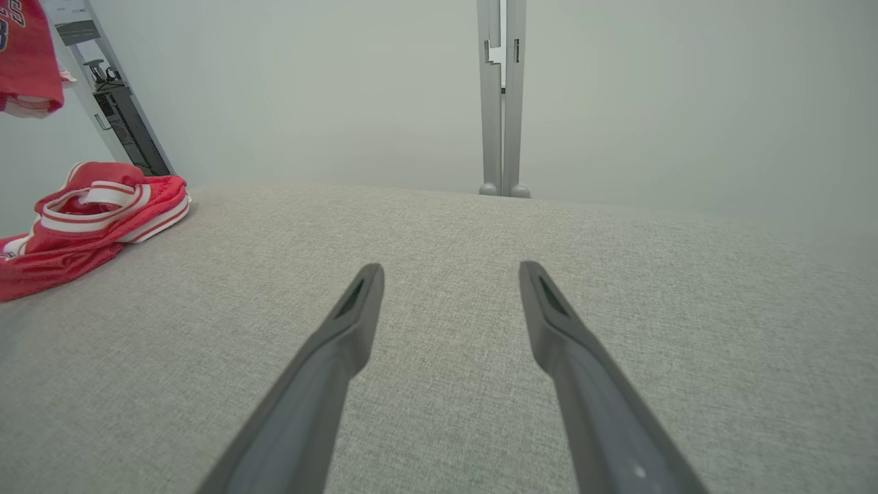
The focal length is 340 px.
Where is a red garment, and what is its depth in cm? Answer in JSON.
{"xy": [114, 206], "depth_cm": 34.2}
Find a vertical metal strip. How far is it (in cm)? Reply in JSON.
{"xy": [516, 46], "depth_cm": 56.0}
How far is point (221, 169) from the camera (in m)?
0.959
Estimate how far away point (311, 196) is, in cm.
43.3
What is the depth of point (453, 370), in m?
0.190
